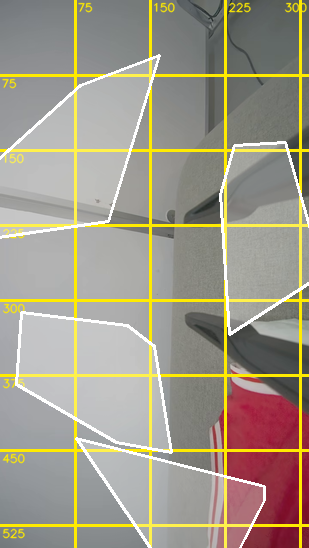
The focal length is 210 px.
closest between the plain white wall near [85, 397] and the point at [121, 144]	The plain white wall near [85, 397].
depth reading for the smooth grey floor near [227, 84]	0.81 m.
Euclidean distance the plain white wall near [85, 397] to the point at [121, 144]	0.69 m.
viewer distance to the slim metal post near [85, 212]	0.54 m.
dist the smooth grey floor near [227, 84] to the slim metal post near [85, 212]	0.80 m.
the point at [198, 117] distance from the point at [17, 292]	0.85 m.
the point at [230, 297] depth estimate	0.28 m.
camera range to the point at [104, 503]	0.47 m.
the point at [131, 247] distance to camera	0.58 m.
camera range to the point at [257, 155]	0.27 m.
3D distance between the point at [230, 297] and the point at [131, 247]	0.36 m.
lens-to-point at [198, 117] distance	0.78 m.
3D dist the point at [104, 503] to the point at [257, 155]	0.76 m.
